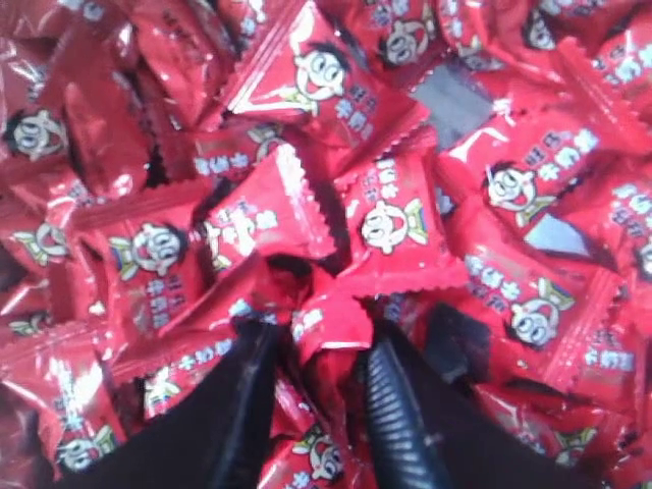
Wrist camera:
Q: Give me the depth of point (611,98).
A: Seen from the camera, point (611,98) lies at a depth of 10.8 centimeters.
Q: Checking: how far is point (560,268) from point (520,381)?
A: Point (520,381) lies at a distance from point (560,268) of about 3.0 centimeters.
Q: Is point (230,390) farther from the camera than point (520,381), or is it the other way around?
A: Between point (230,390) and point (520,381), the object deeper in the scene is point (520,381).
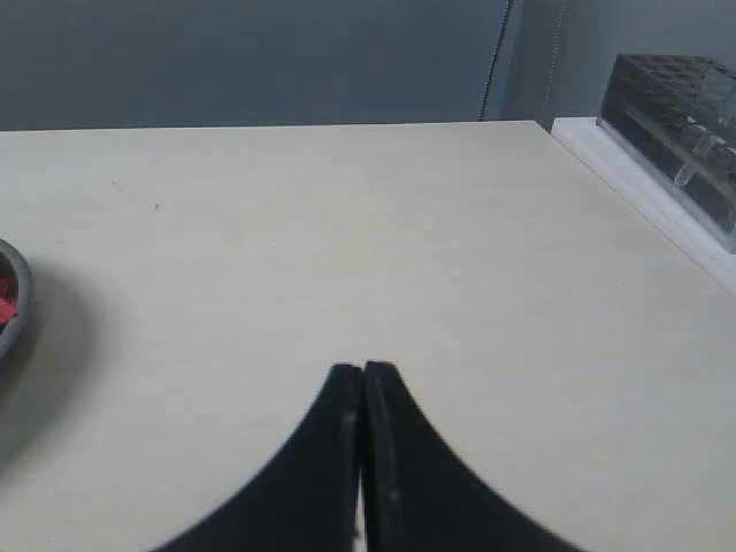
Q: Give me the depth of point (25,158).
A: Seen from the camera, point (25,158) lies at a depth of 54.3 centimeters.
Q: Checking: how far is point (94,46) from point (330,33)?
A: Point (330,33) lies at a distance from point (94,46) of about 30.1 centimeters.
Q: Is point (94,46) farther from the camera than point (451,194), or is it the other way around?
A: Between point (94,46) and point (451,194), the object deeper in the scene is point (94,46).
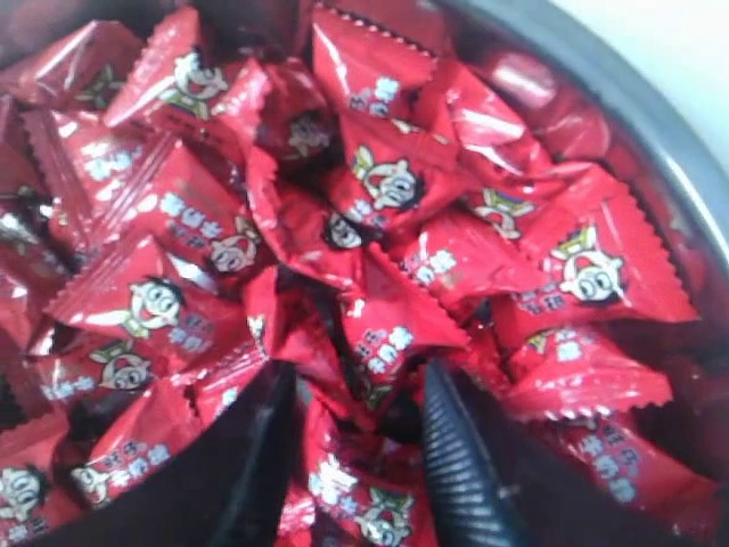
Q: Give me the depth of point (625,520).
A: Seen from the camera, point (625,520) lies at a depth of 6.5 centimeters.
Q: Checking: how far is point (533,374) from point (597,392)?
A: Point (597,392) lies at a distance from point (533,374) of about 1.3 centimeters.
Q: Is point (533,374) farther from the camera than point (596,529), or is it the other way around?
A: Between point (533,374) and point (596,529), the object deeper in the scene is point (533,374).
